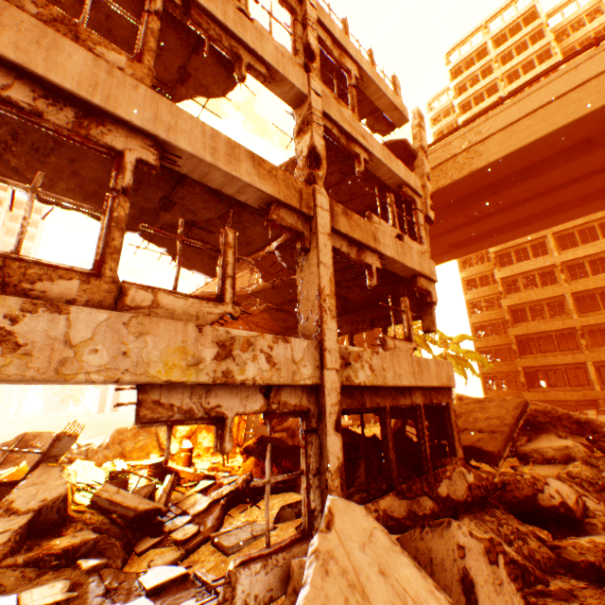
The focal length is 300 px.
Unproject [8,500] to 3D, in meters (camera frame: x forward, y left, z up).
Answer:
(5.85, 5.69, -3.83)

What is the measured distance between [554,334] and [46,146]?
1392 inches

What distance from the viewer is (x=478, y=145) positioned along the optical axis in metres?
17.7

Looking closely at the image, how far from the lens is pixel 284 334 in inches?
569

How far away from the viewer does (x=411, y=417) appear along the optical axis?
875cm

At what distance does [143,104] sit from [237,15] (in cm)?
339

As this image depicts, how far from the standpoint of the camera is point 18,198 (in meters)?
58.7

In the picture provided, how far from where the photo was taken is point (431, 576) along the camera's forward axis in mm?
3320

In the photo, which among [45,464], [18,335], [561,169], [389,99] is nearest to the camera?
[18,335]

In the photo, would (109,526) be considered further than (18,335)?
Yes

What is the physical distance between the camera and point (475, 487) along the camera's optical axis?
197 inches

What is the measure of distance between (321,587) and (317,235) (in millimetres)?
4623

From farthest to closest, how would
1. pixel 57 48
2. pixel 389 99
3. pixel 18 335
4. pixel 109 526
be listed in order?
1. pixel 389 99
2. pixel 109 526
3. pixel 57 48
4. pixel 18 335

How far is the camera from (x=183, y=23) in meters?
5.20

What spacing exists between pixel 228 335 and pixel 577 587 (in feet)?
17.7

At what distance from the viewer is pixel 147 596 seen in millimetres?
3600

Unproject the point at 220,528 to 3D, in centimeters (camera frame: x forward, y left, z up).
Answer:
(600, 162, -449)

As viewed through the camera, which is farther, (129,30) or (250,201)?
(129,30)

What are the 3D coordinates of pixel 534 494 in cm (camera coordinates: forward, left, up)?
(514, -394, -327)

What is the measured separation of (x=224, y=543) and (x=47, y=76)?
6943 millimetres

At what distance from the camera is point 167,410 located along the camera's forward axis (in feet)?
10.6

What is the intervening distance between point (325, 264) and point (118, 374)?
359cm

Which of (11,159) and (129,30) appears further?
(129,30)
